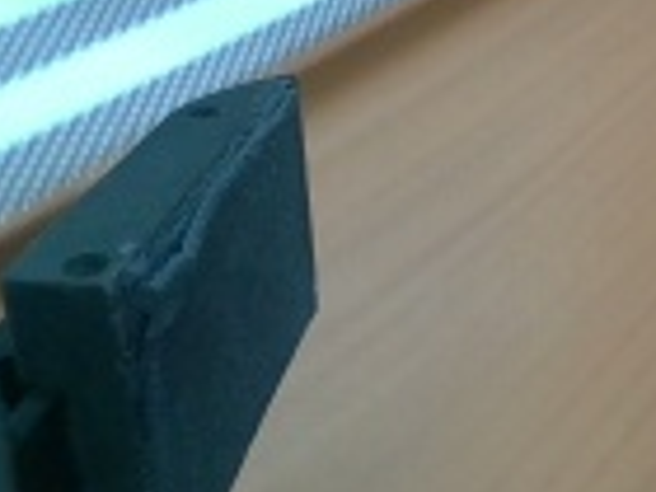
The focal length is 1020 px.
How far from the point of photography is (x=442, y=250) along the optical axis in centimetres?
18.0

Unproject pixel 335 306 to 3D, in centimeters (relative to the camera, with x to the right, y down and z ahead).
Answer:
(0.2, 1.0, 17.2)

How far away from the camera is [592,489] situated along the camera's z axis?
163mm

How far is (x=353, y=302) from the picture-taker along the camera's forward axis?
0.567 feet

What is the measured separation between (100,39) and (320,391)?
78 mm

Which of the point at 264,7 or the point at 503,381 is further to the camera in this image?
the point at 264,7

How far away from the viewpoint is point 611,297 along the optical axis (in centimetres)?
18.2

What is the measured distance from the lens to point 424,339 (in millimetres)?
171

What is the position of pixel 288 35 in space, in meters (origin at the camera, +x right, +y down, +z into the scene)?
(-0.007, -0.041, 0.204)

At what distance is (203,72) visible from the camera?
7.71 inches

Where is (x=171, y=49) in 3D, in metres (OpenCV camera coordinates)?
(-0.028, -0.037, 0.197)

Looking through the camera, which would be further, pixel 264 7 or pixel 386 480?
pixel 264 7

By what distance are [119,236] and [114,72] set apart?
123 mm

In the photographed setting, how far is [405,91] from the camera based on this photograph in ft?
0.64

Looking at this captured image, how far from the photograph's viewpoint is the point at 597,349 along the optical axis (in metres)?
0.18

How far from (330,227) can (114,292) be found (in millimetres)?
110

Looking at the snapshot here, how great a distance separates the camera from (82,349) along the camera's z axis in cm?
7.2

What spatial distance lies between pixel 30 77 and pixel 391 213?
6.6 centimetres

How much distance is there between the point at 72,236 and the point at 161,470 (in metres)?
0.02

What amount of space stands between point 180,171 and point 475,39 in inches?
5.25
